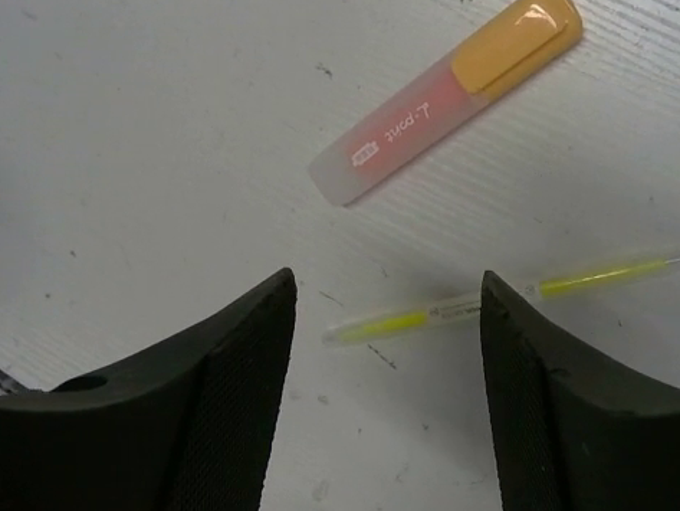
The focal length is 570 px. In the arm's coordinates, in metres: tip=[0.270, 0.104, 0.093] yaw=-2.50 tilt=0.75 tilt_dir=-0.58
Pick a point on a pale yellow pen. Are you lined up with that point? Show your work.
Pale yellow pen: pixel (449, 311)
Spot straight below the gripper: (459, 223)
Offset right in the image ≈ -0.004 m
Offset up in the image ≈ -0.038 m
Image right, in the arm's axes = (cos(yaw), sin(yaw)) = (cos(-2.50), sin(-2.50)) = (-0.801, -0.598)
Image up, in the arm's axes = (-sin(yaw), cos(yaw)) = (0.598, -0.801)
Move = offset right × image right + offset up × image up = -0.004 × (-0.801, -0.598) + (-0.038) × (0.598, -0.801) = (-0.020, 0.033) m
New position = tip + move = (0.270, 0.104) + (-0.020, 0.033) = (0.250, 0.137) m
Distance to move = √((-0.020)² + 0.033²) = 0.039 m
Lined up (within 0.02 m)? 0.039 ≥ 0.02, so no
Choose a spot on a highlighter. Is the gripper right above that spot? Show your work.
Highlighter: pixel (539, 28)
Spot straight below the gripper: (459, 223)
Offset right in the image ≈ 0.029 m
Offset up in the image ≈ 0.073 m
Image right, in the arm's axes = (cos(yaw), sin(yaw)) = (cos(-2.50), sin(-2.50)) = (-0.801, -0.598)
Image up, in the arm's axes = (-sin(yaw), cos(yaw)) = (0.598, -0.801)
Move = offset right × image right + offset up × image up = 0.029 × (-0.801, -0.598) + 0.073 × (0.598, -0.801) = (0.020, -0.076) m
New position = tip + move = (0.270, 0.104) + (0.020, -0.076) = (0.290, 0.028) m
Distance to move = √(0.020² + (-0.076)²) = 0.079 m
Lined up (within 0.02 m)? 0.079 ≥ 0.02, so no
